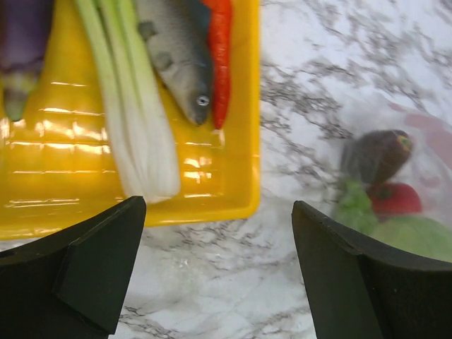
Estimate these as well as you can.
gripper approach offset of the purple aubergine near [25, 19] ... 0.15 metres
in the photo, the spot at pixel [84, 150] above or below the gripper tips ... above
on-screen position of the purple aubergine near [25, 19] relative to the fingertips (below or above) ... above
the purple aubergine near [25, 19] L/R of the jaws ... left
